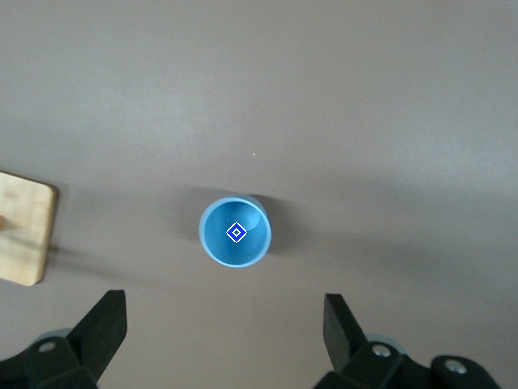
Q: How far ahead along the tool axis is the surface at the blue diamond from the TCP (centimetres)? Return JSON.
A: {"estimate_cm": 30.6}
